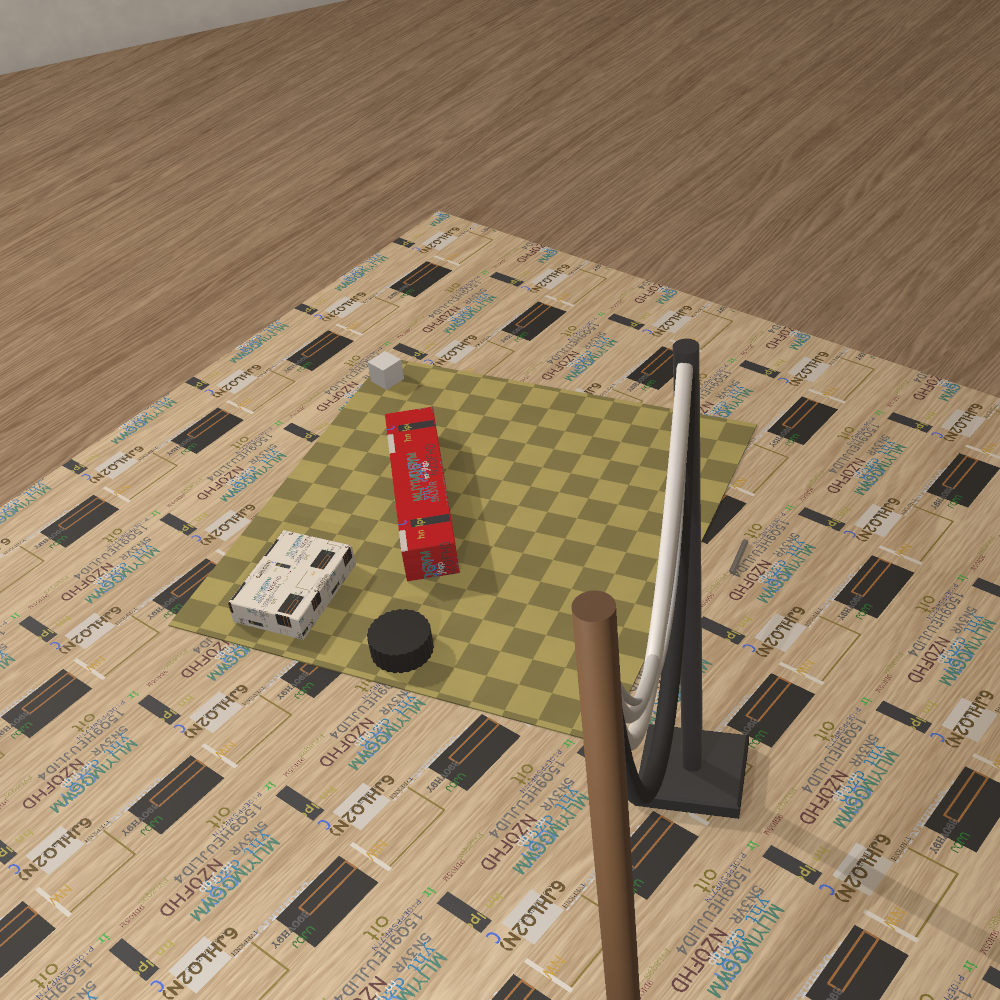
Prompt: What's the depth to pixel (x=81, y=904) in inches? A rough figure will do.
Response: Maybe 41 inches.

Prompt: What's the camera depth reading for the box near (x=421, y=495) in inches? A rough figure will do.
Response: Depth: 50 inches.

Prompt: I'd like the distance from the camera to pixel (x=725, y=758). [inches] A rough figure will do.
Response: Depth: 42 inches.

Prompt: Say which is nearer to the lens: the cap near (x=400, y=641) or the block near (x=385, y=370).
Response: The cap is closest.

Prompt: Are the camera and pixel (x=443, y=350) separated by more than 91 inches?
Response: No

